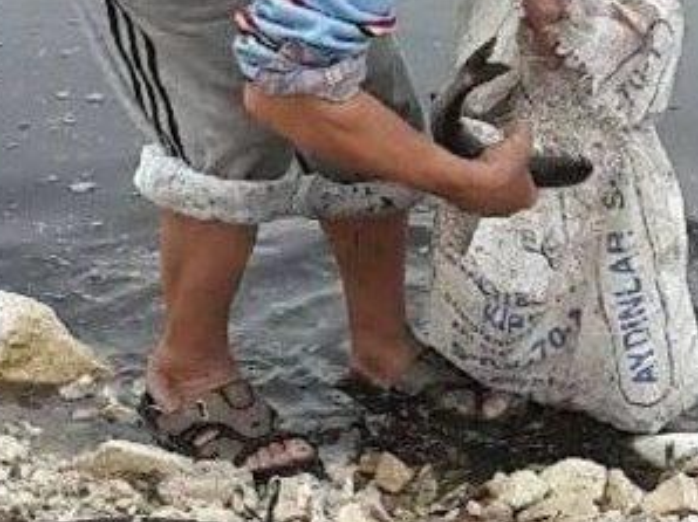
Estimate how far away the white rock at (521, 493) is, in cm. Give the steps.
Endpoints: (489, 495), (546, 484)
Actual span ≈ 9.5 cm
Span in the image = sqrt((546 - 489)^2 + (495 - 484)^2) = 58 px
Focal length ≈ 1920 px
Depth = focal length * actual span / span in the image = 1920 * 9.5 / 58 = 314.5 cm
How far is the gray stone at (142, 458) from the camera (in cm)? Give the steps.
Endpoints: (78, 457), (192, 467)
Actual span ≈ 18.9 cm
Span in the image = sqrt((192 - 78)^2 + (467 - 457)^2) = 114 px
Depth = focal length * actual span / span in the image = 1920 * 18.9 / 114 = 318.3 cm
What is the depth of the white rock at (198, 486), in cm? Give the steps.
Endpoints: (155, 487), (253, 490)
Actual span ≈ 16.1 cm
Span in the image = sqrt((253 - 155)^2 + (490 - 487)^2) = 98 px
Depth = focal length * actual span / span in the image = 1920 * 16.1 / 98 = 315.4 cm
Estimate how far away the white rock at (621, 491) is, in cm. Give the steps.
Endpoints: (620, 469), (620, 512)
Actual span ≈ 7.1 cm
Span in the image = 512 - 469 = 43 px
Depth = focal length * actual span / span in the image = 1920 * 7.1 / 43 = 317.0 cm
